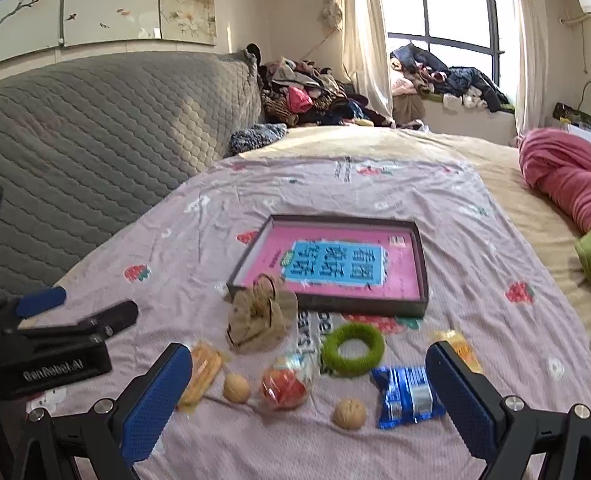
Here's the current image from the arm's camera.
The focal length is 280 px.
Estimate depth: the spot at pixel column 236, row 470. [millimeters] 198mm
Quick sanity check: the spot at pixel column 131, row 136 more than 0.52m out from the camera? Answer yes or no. yes
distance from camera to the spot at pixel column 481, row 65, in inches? 93.3in
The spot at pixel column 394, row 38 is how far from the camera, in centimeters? 256.0cm
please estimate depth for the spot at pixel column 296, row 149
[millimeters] 1234mm
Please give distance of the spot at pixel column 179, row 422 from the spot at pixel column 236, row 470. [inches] 3.5in
